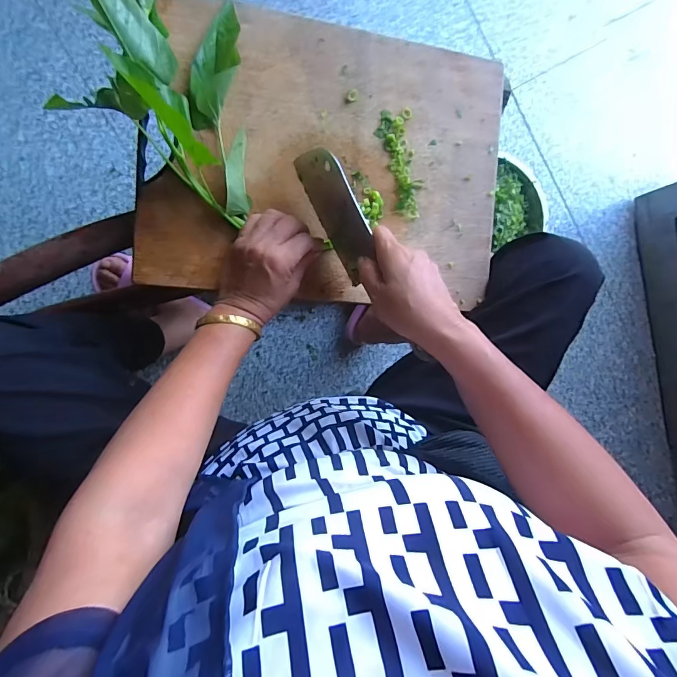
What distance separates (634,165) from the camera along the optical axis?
0.98 meters

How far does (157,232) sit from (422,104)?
0.33 meters

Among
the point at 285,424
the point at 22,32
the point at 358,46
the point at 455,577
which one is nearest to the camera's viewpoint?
the point at 455,577

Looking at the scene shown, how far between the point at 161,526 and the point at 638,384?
1132mm

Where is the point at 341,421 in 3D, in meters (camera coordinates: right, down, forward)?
(0.002, 0.081, 0.391)

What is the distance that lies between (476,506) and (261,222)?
305mm

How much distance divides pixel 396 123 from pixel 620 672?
475 mm

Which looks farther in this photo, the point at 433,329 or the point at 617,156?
the point at 617,156

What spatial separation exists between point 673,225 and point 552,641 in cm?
106.2

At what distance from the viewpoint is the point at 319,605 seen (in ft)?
0.54

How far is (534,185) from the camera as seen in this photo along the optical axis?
0.86m

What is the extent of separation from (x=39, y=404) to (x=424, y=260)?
15.30 inches

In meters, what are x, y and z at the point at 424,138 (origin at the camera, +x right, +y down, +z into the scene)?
(0.097, -0.229, 0.462)

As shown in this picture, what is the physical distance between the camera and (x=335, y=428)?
1.259ft

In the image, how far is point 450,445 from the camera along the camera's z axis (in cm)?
40.4

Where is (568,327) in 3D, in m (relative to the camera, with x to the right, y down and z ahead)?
(0.258, -0.012, 0.458)

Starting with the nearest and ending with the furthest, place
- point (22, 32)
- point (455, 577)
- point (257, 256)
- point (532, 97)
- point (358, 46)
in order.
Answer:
point (455, 577) < point (257, 256) < point (358, 46) < point (22, 32) < point (532, 97)

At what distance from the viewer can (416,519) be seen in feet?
0.68

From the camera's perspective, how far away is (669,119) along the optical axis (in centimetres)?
126.5

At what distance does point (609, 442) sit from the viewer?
39.17 inches

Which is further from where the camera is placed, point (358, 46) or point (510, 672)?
point (358, 46)

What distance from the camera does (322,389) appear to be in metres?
0.84

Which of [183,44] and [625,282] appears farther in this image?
[625,282]
